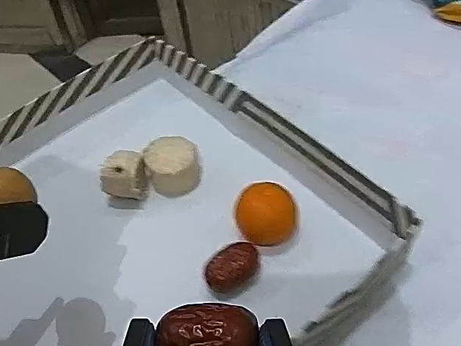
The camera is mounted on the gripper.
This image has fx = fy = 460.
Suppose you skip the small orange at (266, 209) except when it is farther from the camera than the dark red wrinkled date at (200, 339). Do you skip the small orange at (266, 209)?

No

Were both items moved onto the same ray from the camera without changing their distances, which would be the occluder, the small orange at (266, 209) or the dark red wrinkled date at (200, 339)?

The dark red wrinkled date

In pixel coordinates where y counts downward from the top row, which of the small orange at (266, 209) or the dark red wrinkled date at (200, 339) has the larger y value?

The dark red wrinkled date

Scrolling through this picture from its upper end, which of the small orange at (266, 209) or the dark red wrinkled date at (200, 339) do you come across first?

The small orange

